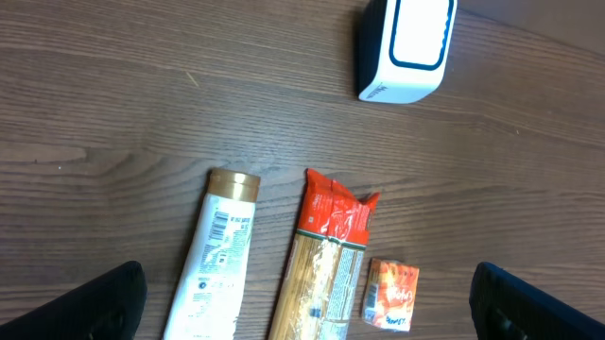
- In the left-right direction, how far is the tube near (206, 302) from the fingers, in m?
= left 0.090
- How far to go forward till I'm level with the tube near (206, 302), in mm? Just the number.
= 131
